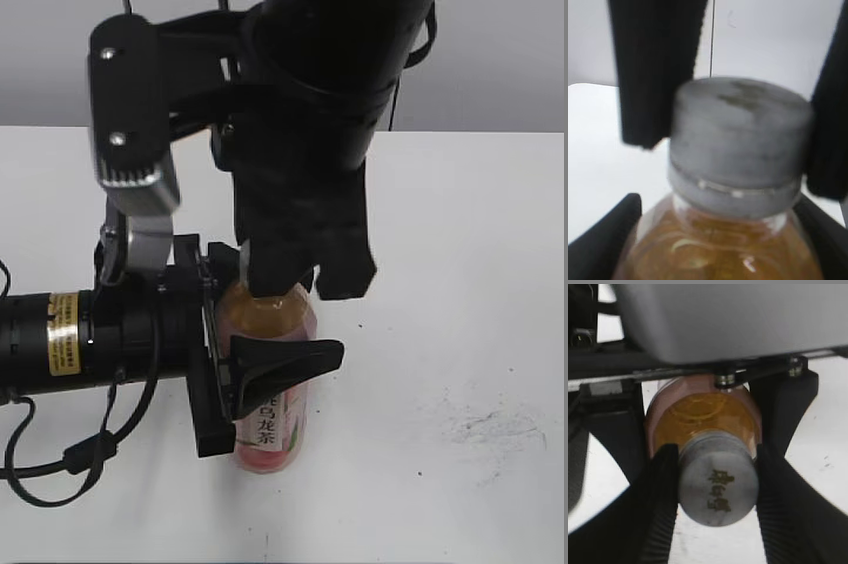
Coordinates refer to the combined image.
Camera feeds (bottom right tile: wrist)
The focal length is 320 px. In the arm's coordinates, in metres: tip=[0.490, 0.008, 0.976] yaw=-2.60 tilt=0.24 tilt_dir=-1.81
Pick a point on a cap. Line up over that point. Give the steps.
Cap: at (718, 483)
Going straight down, the gripper lands at: (719, 470)
Error right in the picture: about -0.003 m
Error up in the picture: about 0.004 m
Picture right, in the arm's axes = (cos(yaw), sin(yaw)) = (cos(-2.60), sin(-2.60)) = (-0.857, -0.516)
Picture up, in the arm's axes = (-sin(yaw), cos(yaw)) = (0.516, -0.857)
Move = error right * picture right + error up * picture up = -0.003 * (-0.857, -0.516) + 0.004 * (0.516, -0.857) = (0.005, -0.002) m
Goal = tip + move = (0.490, 0.008) + (0.005, -0.002) = (0.495, 0.006) m
Length of the move = sqrt(0.005^2 + (-0.002)^2) = 0.005 m
Lined up before moving (within 0.02 m)? 0.005 < 0.02, so yes
